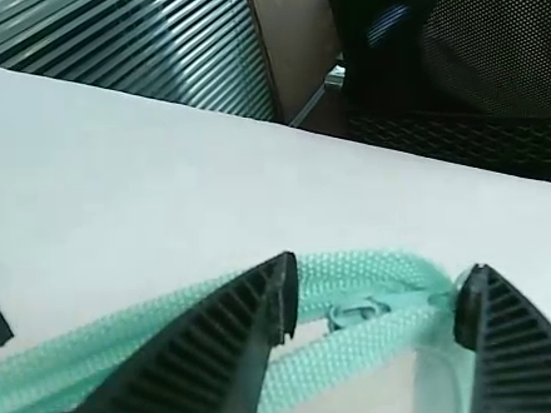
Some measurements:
In three-dimensional space, how far apart are pixel [149, 358] and pixel [104, 412]? In centimetres, please.
Answer: 1.2 cm
Along the viewing direction, how far away is pixel [113, 396]?
A: 9.0 cm
B: 2.5 cm
C: 3.8 cm
D: 5.8 cm
Answer: A
is pixel [149, 358] further away than 20 cm from cam
A: No
B: Yes
Answer: A
How far back from the lens is pixel [169, 404]?
A: 17.3 cm
B: 2.4 cm
C: 9.0 cm
D: 4.6 cm
Answer: C
